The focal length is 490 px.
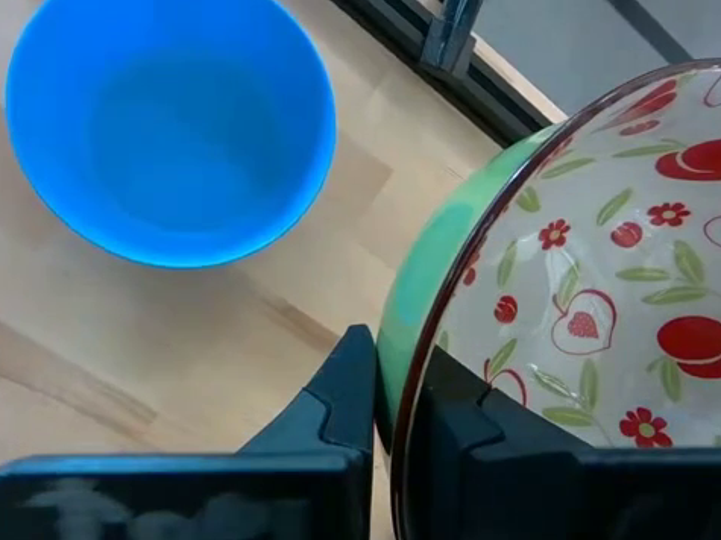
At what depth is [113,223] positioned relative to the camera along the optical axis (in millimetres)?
206

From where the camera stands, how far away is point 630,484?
3.7 cm

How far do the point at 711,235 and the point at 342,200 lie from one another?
0.160 metres

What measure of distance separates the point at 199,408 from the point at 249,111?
142 millimetres

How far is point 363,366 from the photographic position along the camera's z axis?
8.4cm

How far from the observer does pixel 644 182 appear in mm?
129

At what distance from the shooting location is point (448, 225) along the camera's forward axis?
9.0 cm

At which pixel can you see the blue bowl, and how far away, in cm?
[170,128], 22.2 cm

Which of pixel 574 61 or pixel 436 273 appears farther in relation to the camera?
pixel 574 61

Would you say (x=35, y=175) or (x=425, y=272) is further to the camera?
(x=35, y=175)

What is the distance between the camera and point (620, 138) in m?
0.118

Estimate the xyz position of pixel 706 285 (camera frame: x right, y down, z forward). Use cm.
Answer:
(9.6, 0.4, 13.8)

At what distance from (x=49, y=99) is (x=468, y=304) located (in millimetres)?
171

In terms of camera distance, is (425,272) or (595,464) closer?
(595,464)

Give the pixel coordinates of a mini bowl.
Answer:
(623, 287)

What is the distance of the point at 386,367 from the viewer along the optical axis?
86 mm

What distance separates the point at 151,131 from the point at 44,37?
55 mm

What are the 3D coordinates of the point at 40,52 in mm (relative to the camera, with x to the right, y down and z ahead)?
(-115, -79, 173)

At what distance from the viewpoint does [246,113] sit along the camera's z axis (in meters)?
0.234
